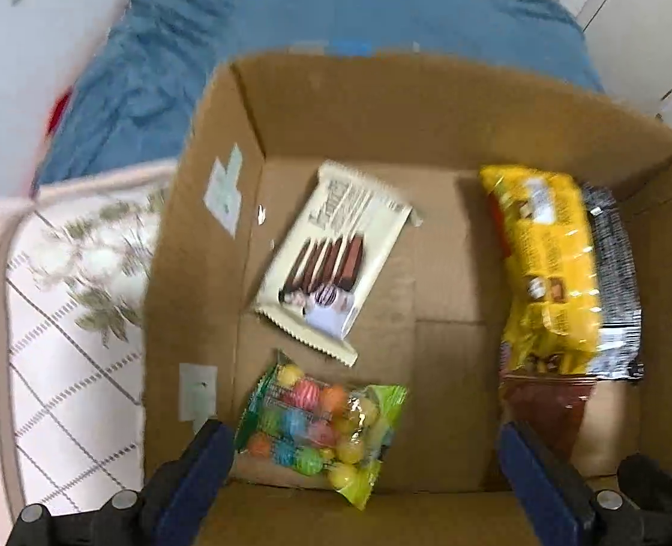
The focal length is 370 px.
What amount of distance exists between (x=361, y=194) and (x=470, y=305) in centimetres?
10.4

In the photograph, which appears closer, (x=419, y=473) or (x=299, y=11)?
(x=419, y=473)

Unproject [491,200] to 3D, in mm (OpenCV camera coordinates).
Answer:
(108, -53, 240)

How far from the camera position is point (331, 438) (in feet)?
0.622

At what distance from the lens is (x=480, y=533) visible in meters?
0.134

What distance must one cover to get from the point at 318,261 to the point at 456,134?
128 millimetres

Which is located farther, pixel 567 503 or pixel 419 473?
pixel 419 473

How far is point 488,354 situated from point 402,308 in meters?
0.067

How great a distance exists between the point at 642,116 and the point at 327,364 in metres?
0.273

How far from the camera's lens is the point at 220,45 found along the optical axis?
2.492ft

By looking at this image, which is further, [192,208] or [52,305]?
[52,305]

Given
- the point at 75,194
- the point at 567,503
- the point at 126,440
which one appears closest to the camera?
the point at 567,503

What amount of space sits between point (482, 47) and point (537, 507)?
1056 millimetres

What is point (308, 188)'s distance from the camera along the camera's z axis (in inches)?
10.27

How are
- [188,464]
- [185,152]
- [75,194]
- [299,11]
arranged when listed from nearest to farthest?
[188,464] → [185,152] → [75,194] → [299,11]

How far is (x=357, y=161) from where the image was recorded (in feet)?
0.877

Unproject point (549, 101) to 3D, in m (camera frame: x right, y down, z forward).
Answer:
(0.128, -0.111, 0.183)

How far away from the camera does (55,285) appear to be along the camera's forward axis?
21.0cm

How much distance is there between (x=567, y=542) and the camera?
5.2 centimetres

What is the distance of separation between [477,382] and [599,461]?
0.123 m

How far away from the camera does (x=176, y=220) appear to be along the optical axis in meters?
0.163

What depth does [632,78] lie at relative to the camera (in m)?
1.211

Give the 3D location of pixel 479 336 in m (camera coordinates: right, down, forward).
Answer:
(0.096, 0.042, 0.232)
